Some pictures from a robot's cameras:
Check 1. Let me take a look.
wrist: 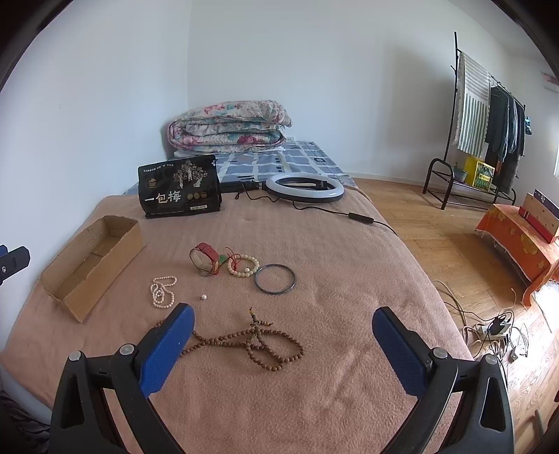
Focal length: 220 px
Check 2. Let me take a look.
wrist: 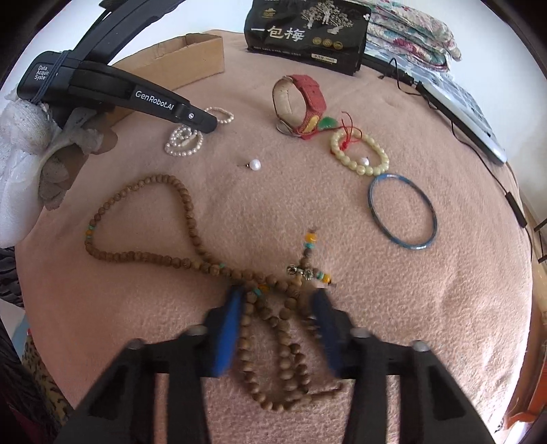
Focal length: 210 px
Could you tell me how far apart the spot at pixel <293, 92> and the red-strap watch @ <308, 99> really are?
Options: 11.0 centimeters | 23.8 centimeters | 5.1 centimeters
11.0 centimeters
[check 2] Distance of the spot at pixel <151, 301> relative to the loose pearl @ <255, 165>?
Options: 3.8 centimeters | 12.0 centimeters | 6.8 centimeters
12.0 centimeters
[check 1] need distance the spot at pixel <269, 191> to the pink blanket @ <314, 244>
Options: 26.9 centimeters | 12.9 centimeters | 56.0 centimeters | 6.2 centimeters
26.9 centimeters
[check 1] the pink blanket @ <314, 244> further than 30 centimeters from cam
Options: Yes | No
Yes
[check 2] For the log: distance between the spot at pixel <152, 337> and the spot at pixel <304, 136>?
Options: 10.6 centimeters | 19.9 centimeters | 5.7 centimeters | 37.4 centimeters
19.9 centimeters
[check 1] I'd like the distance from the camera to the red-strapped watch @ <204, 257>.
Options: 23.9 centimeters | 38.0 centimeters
38.0 centimeters
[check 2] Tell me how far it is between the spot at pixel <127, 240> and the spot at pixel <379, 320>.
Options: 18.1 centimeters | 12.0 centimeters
18.1 centimeters
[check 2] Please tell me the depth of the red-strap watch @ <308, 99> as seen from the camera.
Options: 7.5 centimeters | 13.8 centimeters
13.8 centimeters
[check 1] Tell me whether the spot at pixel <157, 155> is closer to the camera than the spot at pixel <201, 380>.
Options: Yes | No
No
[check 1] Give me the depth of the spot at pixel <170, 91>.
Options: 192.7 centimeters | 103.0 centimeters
103.0 centimeters
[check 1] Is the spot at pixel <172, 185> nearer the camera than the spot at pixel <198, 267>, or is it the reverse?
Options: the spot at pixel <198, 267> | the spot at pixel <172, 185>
the spot at pixel <198, 267>
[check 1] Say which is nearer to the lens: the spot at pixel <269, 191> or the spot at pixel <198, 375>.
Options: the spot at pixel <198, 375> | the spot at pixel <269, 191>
the spot at pixel <198, 375>
